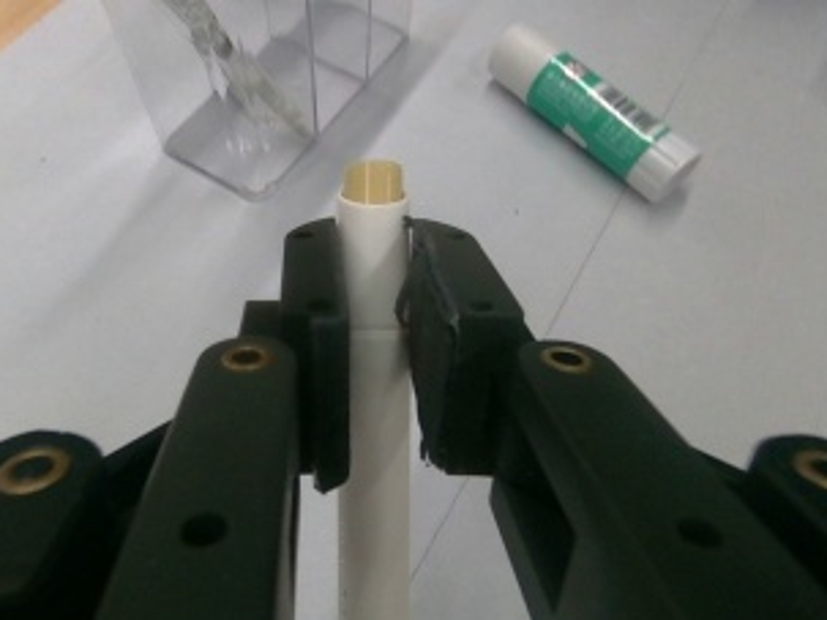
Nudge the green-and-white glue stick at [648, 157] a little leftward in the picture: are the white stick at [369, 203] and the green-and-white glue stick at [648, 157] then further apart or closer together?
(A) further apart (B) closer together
(B) closer together
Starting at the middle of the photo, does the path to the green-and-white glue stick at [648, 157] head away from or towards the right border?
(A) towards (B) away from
(A) towards
